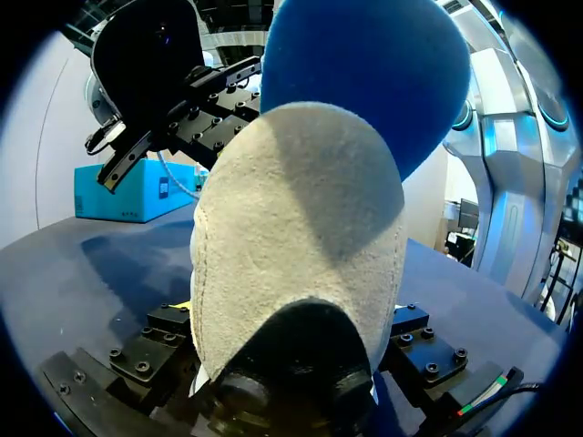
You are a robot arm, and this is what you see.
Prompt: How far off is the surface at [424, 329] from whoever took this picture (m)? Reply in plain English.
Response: Roughly 0.070 m.

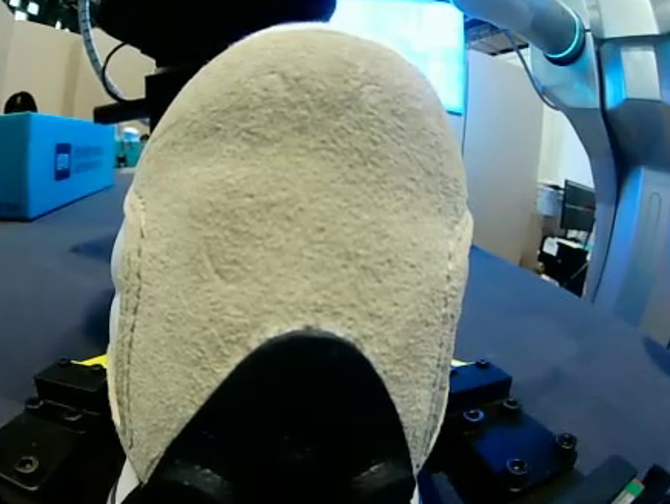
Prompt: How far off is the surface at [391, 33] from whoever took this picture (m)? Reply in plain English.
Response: Roughly 1.469 m.

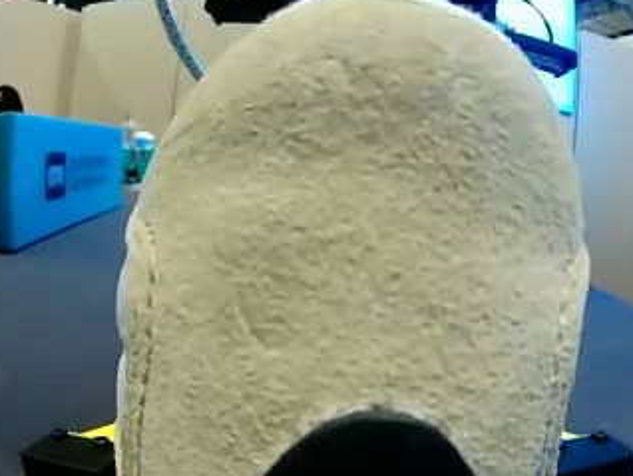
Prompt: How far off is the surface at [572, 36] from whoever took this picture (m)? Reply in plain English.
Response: Roughly 1.369 m.

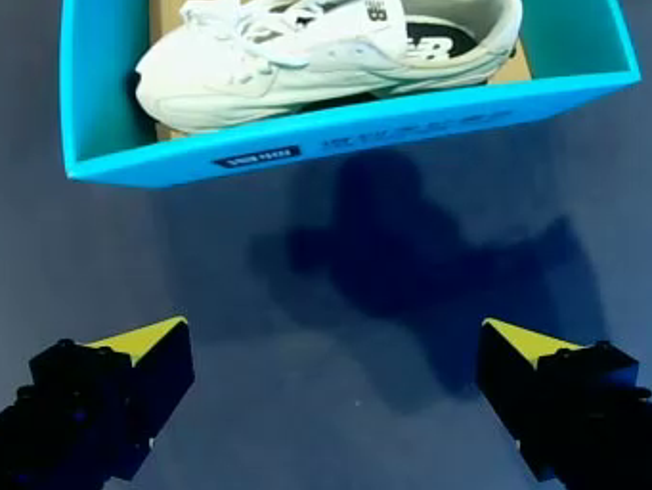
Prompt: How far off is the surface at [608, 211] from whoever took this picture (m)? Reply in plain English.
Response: Roughly 0.343 m.

